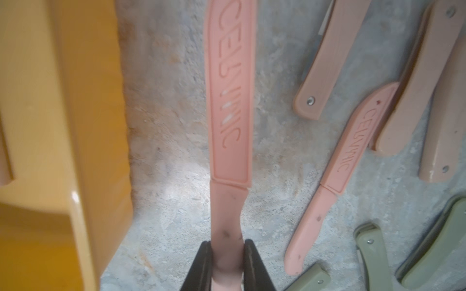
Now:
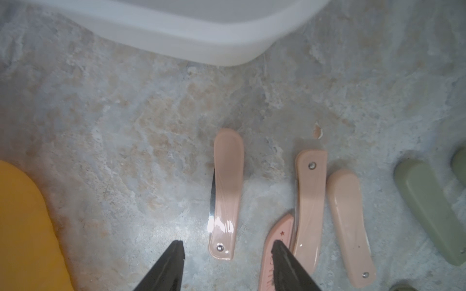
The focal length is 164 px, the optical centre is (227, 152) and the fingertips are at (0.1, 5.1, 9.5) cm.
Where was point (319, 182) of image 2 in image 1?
[450, 36]
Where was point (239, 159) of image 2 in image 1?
out of view
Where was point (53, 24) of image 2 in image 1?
out of view
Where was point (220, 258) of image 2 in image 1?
[305, 116]
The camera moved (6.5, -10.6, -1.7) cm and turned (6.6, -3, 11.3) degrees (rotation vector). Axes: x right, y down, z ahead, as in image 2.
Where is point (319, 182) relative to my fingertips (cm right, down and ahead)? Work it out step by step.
In image 1: (450, 36)
Lens distortion: small
With the camera's turn undone = (450, 36) rotated by (-6.6, 3, -11.3) degrees = (429, 16)
Disparity in y = 16 − 182 = -166 px
Pixels from centre = 16 − 152 = -136 px
Depth = (focal length × move down − pixels from centre × move ahead) ÷ disparity = (164 × (-10.6) − (-136) × (-1.7)) ÷ (-166) = (-1738.4 − 231.2) ÷ (-166) = -1969.6 ÷ (-166) = 11.9 cm
Right of the camera = (x − centre x) × depth ÷ focal length = (319 − 227) × 11.9 ÷ 164 = 6.7 cm
Down from the camera = (y − centre y) × depth ÷ focal length = (182 − 152) × 11.9 ÷ 164 = 2.2 cm
From the fingertips = (right, down, depth) − fingertips = (6.7, 2.2, 11.9) − (0.1, 5.1, 9.5) = (6.6, -2.9, 2.4) cm
Is that point where the fingertips would close? no
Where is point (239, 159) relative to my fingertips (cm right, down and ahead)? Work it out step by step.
In image 1: out of view, so can't triangulate
Depth by eye ≈ 12.4 cm
Right of the camera = (x − centre x) × depth ÷ focal length = (239 − 227) × 12.4 ÷ 164 = 0.9 cm
Down from the camera = (y − centre y) × depth ÷ focal length = (159 − 152) × 12.4 ÷ 164 = 0.5 cm
From the fingertips = (right, down, depth) − fingertips = (0.9, 0.5, 12.4) − (0.1, 5.1, 9.5) = (0.8, -4.6, 2.9) cm
Is that point where the fingertips would close? no
